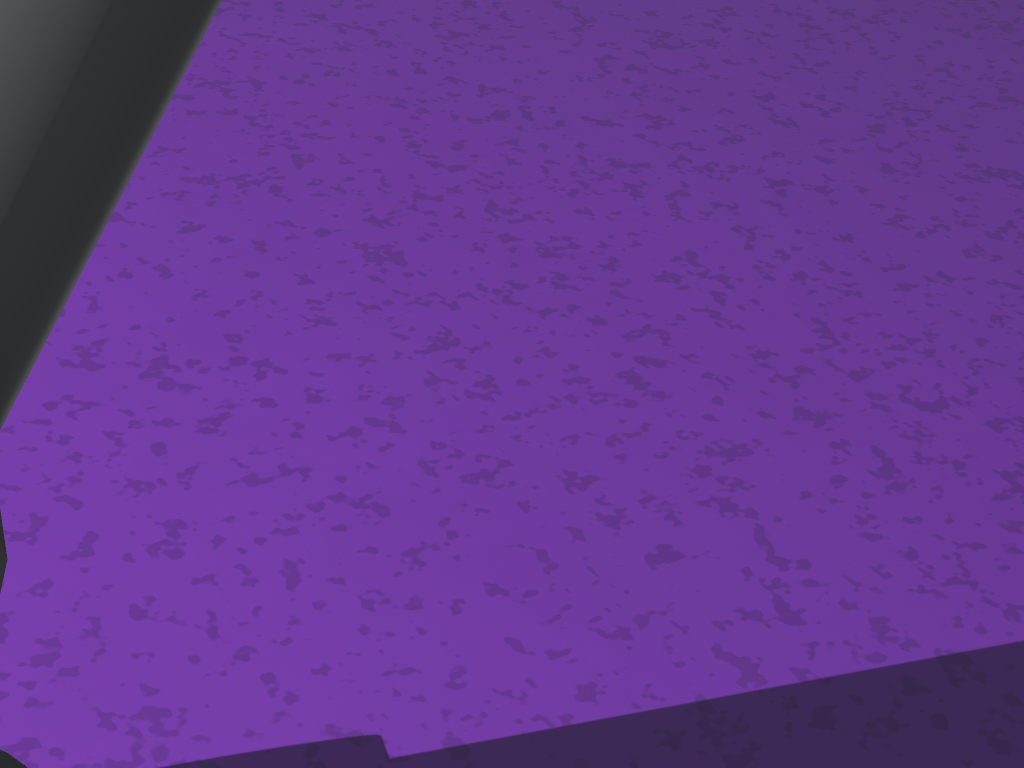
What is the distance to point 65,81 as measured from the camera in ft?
1.216

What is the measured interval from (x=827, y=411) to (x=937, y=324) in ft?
0.320

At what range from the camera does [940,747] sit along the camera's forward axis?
0.604 metres

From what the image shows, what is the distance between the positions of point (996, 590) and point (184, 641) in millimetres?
280

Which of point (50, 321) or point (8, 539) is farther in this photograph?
point (8, 539)

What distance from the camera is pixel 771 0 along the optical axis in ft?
3.802

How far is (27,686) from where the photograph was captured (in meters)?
0.590

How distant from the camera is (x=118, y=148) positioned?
387 mm

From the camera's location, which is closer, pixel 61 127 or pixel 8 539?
pixel 61 127

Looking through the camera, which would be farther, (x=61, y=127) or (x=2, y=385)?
(x=2, y=385)

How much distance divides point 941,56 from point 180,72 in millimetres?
789

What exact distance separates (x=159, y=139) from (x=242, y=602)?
35.4 cm

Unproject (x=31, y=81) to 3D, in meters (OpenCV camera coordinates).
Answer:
(-0.092, -0.058, 0.370)

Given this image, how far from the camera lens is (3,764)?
512 millimetres

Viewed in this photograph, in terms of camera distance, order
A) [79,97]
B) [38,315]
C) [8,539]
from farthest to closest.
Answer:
[8,539], [38,315], [79,97]

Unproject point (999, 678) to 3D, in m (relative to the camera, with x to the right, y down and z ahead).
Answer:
(0.160, 0.097, 0.635)

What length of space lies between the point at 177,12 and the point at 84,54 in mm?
20

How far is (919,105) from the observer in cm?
104.1

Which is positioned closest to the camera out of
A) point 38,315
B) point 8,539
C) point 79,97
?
point 79,97

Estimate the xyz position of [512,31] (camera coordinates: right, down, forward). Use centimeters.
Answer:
(0.0, -19.7, 108.0)

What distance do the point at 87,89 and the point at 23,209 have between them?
0.028 meters

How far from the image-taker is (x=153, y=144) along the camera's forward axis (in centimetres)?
91.7

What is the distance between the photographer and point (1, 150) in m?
0.376
